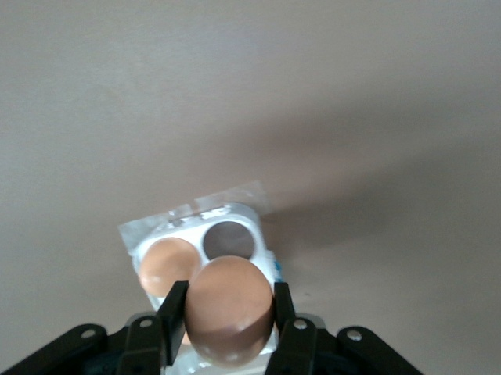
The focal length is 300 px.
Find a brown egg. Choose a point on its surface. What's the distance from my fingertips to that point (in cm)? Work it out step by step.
Where the fingertips would meet: pixel (232, 298), depth ≈ 16.4 cm
Brown egg: pixel (171, 261), depth ≈ 21.8 cm
Ahead = object depth − fingertip depth = 21.8 − 16.4 = 5.4 cm
Right of the fingertips ≈ -4.8 cm
Down from the fingertips ≈ -0.7 cm
Total distance = √(ahead² + right² + down²) = √(5.4² + (-4.8)² + (-0.7)²) = 7.3 cm
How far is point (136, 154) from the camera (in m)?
0.243
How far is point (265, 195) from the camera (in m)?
0.250
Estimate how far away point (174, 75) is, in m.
0.226
